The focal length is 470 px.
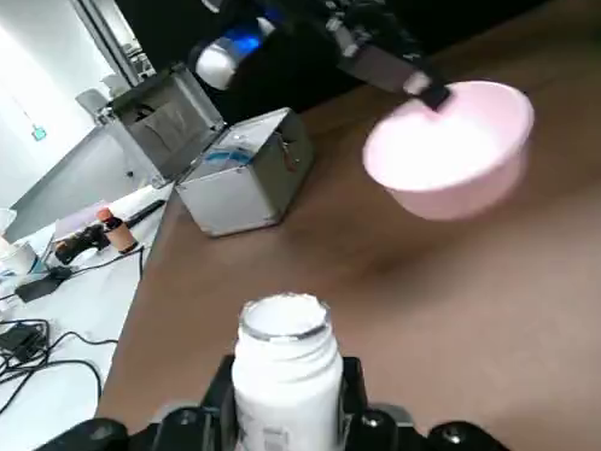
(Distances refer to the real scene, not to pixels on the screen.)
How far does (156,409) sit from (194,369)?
6.1 cm

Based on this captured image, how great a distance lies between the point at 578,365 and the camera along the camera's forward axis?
36.7 cm

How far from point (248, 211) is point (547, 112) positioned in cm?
51.2

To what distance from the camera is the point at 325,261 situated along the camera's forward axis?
2.128 ft

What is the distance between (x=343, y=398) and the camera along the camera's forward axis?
0.426 feet

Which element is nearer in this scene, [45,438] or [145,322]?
[45,438]

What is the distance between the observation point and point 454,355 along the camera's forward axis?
1.403 feet

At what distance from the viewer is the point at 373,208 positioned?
71.2 cm

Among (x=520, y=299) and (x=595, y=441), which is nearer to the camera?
(x=595, y=441)

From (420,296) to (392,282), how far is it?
47 millimetres

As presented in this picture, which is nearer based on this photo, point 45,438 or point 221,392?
point 221,392

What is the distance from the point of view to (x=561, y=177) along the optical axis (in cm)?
57.8

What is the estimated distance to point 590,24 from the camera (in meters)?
0.967

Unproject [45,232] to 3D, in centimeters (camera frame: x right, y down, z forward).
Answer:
(-68.4, 1.8, 127.6)

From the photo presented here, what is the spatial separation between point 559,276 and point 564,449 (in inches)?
7.17

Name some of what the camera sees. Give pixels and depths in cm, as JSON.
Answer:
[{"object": "vitamin box", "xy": [285, 396], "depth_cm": 12.4}]

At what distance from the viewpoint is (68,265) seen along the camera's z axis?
1044mm

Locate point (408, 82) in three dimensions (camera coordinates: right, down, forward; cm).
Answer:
(9.9, -13.1, 42.6)
